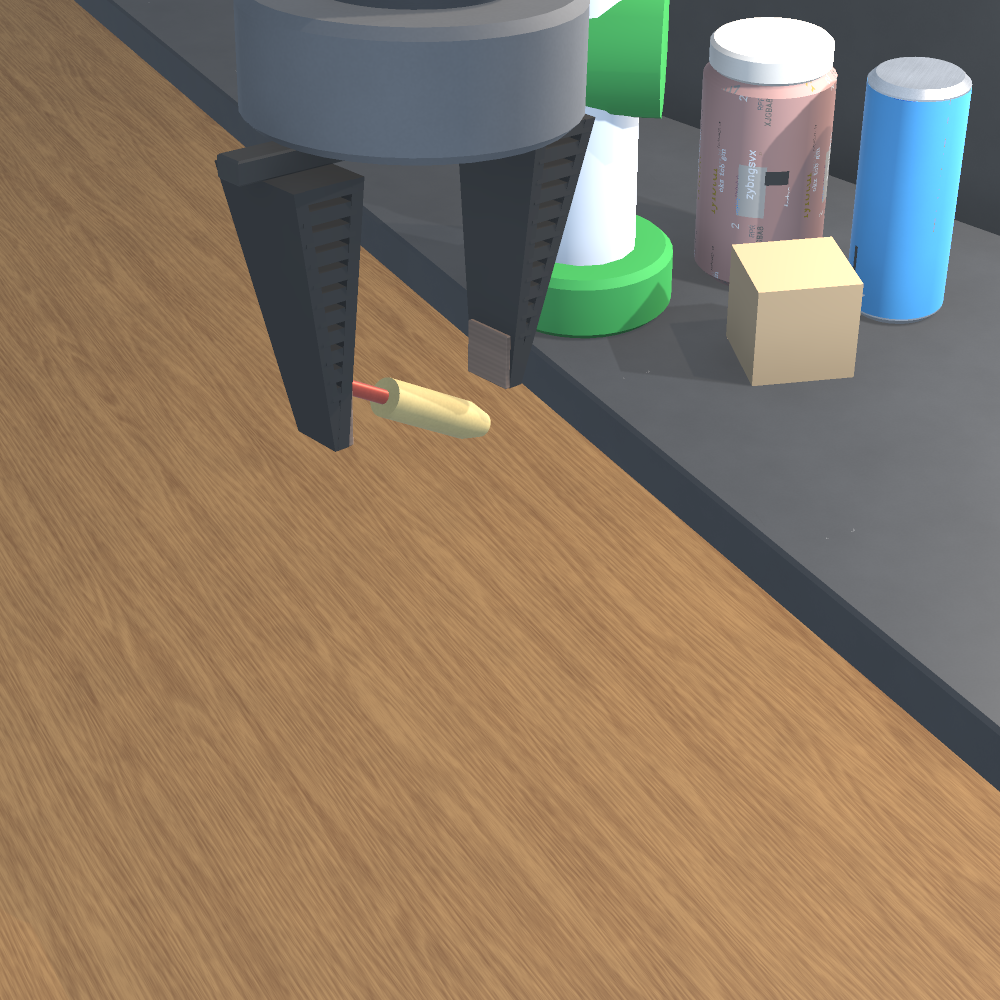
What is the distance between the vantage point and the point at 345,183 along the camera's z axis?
43.0 cm

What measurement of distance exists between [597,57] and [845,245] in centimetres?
23.8

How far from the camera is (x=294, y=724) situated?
1688 millimetres

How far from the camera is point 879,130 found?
960 millimetres

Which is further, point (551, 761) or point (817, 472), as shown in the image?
point (551, 761)

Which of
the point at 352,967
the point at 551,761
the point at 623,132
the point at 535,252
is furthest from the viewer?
the point at 551,761

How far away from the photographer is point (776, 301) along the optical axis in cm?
93.8

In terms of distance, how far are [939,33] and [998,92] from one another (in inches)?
1.94

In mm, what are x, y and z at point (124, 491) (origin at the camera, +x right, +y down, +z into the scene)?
(-402, -9, 2003)

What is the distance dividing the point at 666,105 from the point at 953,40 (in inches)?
9.19

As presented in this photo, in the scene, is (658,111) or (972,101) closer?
(658,111)

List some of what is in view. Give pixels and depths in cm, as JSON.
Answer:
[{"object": "can", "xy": [908, 185], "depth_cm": 96.6}, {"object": "jar", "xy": [763, 137], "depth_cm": 99.2}]

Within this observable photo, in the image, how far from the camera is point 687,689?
1721 millimetres

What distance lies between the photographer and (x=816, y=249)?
38.26 inches

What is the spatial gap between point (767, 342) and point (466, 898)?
2.321 ft

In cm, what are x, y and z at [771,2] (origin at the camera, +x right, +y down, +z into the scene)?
(16.7, -30.6, 115.2)

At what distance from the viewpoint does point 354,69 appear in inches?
16.16

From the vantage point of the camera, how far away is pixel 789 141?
994 mm
